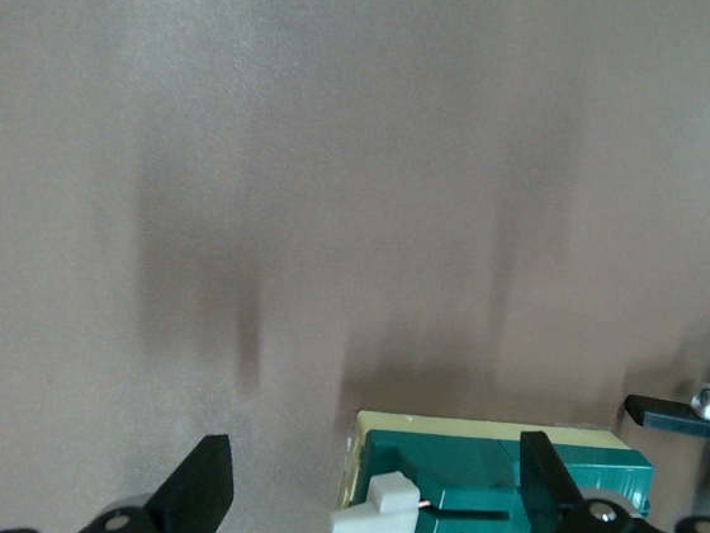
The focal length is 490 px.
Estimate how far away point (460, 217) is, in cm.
18.8
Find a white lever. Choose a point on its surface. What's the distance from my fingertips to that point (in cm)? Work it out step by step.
Where the fingertips would meet: at (376, 441), depth: about 16.4 cm
White lever: at (374, 519), depth: about 14.4 cm
Ahead = object depth - fingertip depth = 14.4 - 16.4 = -2.0 cm
Right of the fingertips: about 0.1 cm
Down from the fingertips: about 1.6 cm
Straight-line distance = sqrt(ahead^2 + right^2 + down^2) = sqrt((-2.0)^2 + 0.1^2 + 1.6^2) = 2.6 cm
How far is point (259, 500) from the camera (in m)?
0.18
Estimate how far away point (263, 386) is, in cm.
17.8
